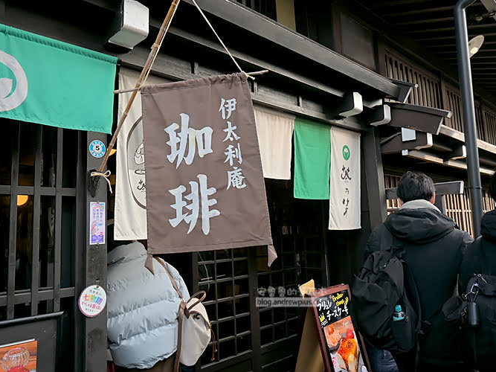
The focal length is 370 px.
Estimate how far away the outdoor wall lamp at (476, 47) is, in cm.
627.7
